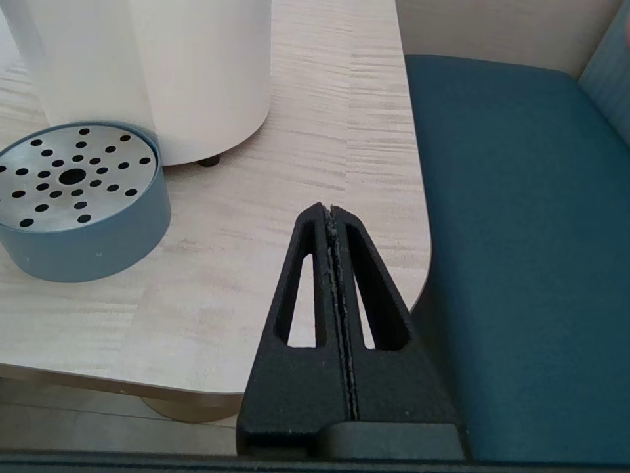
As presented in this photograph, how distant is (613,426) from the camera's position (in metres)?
0.56

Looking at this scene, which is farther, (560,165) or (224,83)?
(560,165)

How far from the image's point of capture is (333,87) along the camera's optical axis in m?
0.48

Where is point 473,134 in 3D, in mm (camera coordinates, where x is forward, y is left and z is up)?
(986, -359, 233)

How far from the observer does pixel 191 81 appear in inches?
11.94

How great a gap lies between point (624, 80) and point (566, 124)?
0.23m

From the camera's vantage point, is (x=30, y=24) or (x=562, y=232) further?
(x=562, y=232)

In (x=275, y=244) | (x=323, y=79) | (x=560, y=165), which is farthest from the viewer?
(x=560, y=165)

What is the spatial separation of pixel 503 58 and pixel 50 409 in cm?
159.9

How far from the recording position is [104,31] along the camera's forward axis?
0.868 ft

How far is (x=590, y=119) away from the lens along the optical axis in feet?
3.47

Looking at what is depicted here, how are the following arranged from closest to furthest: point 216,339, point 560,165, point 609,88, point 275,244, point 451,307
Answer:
point 216,339, point 275,244, point 451,307, point 560,165, point 609,88

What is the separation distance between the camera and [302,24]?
0.61m

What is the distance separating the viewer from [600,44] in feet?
4.18

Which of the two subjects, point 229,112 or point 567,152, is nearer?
point 229,112

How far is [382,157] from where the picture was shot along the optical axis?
0.40 m

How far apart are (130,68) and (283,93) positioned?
212 mm

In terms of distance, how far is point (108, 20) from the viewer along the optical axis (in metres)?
0.26

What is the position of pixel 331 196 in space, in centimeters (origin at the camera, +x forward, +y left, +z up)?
(35.4, -1.3, 3.4)

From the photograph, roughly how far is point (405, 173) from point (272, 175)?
12.0 centimetres

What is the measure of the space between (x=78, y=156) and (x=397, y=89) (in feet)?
1.15

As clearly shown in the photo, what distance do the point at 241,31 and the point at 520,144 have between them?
0.84m

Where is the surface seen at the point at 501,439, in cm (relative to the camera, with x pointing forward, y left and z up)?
(54.1, -23.3, -25.5)
